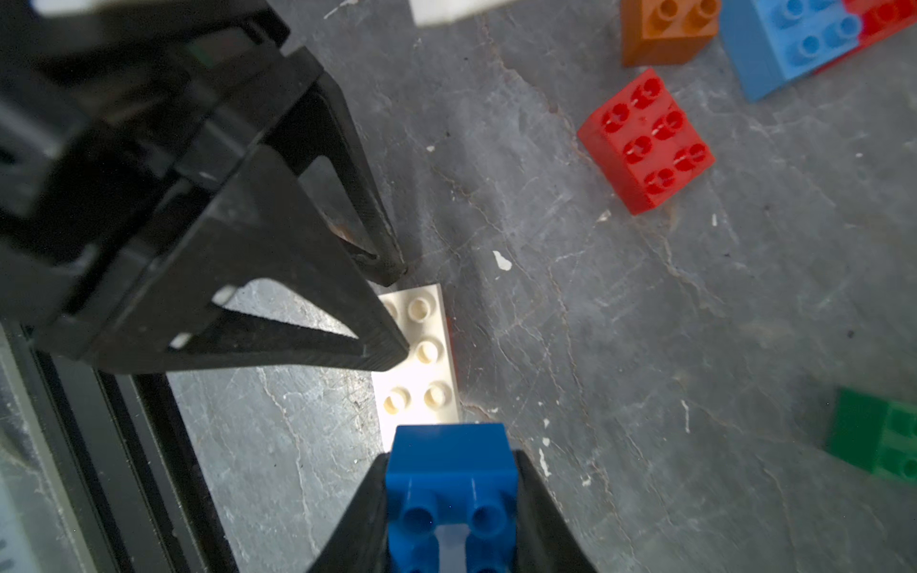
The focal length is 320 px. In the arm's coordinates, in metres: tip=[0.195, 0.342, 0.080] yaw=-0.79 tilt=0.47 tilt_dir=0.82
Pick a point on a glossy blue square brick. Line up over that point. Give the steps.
Glossy blue square brick: pixel (450, 475)
Spot straight below the gripper: (451, 468)
Offset right in the picture ~ 0.000 m
Offset up in the picture ~ 0.008 m, after correcting for the viewing angle (in raw pixels, the point is below the landing spot)
Picture right, in the arm's axes = (cos(yaw), sin(yaw)) = (cos(-0.79), sin(-0.79)) = (0.704, -0.710)
Picture up, in the arm's axes = (-sin(yaw), cos(yaw)) = (0.710, 0.704)
Move = offset right * picture right + offset up * picture up = 0.000 * (0.704, -0.710) + 0.008 * (0.710, 0.704) = (0.006, 0.006) m
Target = tip + move = (0.195, 0.342) + (0.006, 0.006) = (0.201, 0.348) m
Distance to move = sqrt(0.006**2 + 0.006**2) = 0.008 m
Already lined up (within 0.02 m)? 0.008 < 0.02, so yes
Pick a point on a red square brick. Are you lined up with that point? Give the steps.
Red square brick: pixel (645, 142)
Spot straight below the gripper: (451, 468)
Offset right in the picture ~ 0.082 m
Offset up in the picture ~ 0.109 m
Picture right, in the arm's axes = (cos(yaw), sin(yaw)) = (cos(-0.79), sin(-0.79)) = (0.704, -0.710)
Picture up, in the arm's axes = (-sin(yaw), cos(yaw)) = (0.710, 0.704)
Move = offset right * picture right + offset up * picture up = 0.082 * (0.704, -0.710) + 0.109 * (0.710, 0.704) = (0.135, 0.019) m
Target = tip + move = (0.195, 0.342) + (0.135, 0.019) = (0.330, 0.361) m
Distance to move = sqrt(0.135**2 + 0.019**2) = 0.136 m
Lined up (within 0.02 m)? 0.136 >= 0.02, so no
